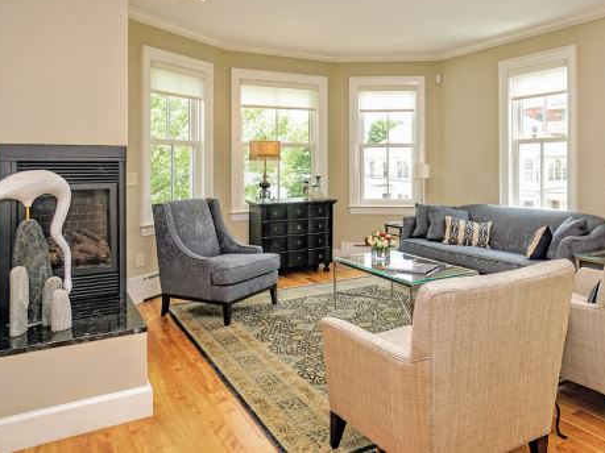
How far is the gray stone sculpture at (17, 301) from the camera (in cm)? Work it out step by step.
Opposite edges: (20, 265), (18, 336)
Physical size: about 35.3 cm
Size in the image = sqrt((20 - 18)^2 + (336 - 265)^2) = 71 px
Focal length: about 510 px
Depth = focal length * physical size / size in the image = 510 * 35.3 / 71 = 253.6 cm
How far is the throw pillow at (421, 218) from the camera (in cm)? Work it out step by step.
Opposite edges: (423, 203), (419, 238)
Physical size: about 38.4 cm
Size in the image = sqrt((423 - 419)^2 + (238 - 203)^2) = 35 px
Depth = focal length * physical size / size in the image = 510 * 38.4 / 35 = 559.5 cm
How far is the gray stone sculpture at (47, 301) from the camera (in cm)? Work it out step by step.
Opposite edges: (57, 276), (43, 325)
Physical size: about 26.8 cm
Size in the image = sqrt((57 - 43)^2 + (325 - 276)^2) = 51 px
Depth = focal length * physical size / size in the image = 510 * 26.8 / 51 = 268.0 cm
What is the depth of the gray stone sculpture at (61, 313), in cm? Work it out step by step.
Opposite edges: (59, 288), (61, 331)
Physical size: about 22.1 cm
Size in the image = sqrt((61 - 59)^2 + (331 - 288)^2) = 43 px
Depth = focal length * physical size / size in the image = 510 * 22.1 / 43 = 262.1 cm
